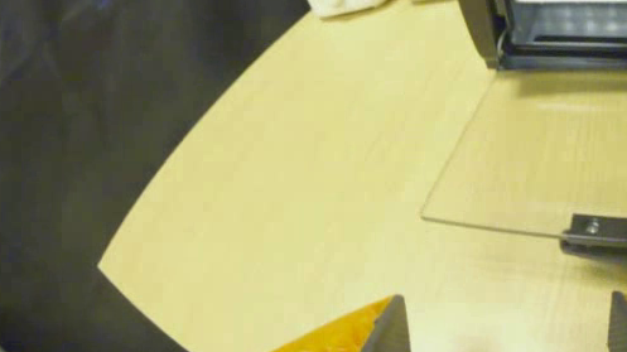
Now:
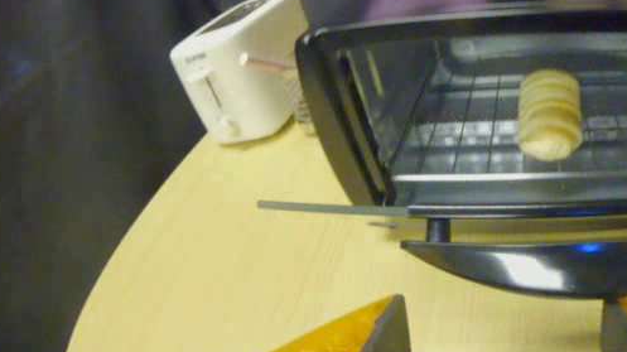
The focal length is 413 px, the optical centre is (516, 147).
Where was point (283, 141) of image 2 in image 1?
[387, 11]
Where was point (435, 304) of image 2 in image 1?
[549, 139]
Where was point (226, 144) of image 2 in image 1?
[327, 17]
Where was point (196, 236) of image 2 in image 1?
[286, 98]
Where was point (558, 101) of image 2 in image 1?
out of view
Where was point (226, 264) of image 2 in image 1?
[317, 116]
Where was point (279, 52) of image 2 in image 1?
out of view
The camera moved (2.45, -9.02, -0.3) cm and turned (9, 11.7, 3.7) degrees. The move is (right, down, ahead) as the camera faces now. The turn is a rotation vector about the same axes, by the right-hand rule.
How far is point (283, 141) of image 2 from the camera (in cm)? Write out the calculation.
Same point in image 1: (387, 11)
Lens distortion: too large to triangulate
Depth by eye ≈ 44.0 cm
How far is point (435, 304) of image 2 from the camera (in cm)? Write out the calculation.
Same point in image 1: (549, 139)
Lens distortion: too large to triangulate
Depth by eye ≈ 26.9 cm
